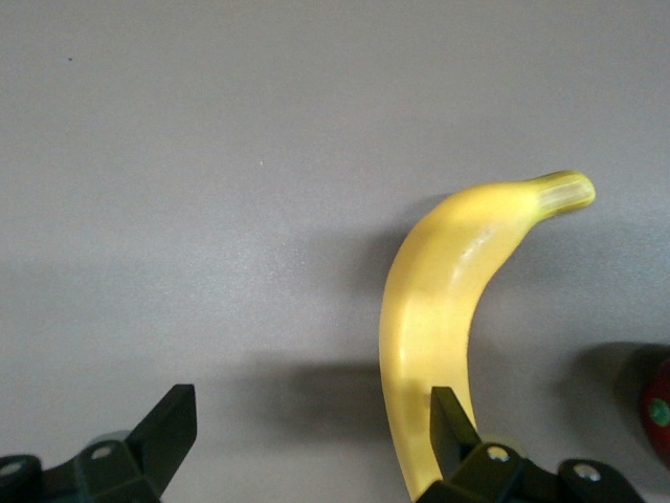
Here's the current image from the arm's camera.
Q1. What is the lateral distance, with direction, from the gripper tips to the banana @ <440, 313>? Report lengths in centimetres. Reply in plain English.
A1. To be in line with the banana @ <440, 313>, the fingertips should slide 5.1 centimeters to the right.

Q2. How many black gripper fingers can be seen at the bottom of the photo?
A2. Two

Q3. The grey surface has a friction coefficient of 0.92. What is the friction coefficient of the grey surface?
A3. 0.92

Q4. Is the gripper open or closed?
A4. Open

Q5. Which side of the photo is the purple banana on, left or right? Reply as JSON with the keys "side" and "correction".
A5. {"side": "right", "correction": "The banana is yellow, not purple."}

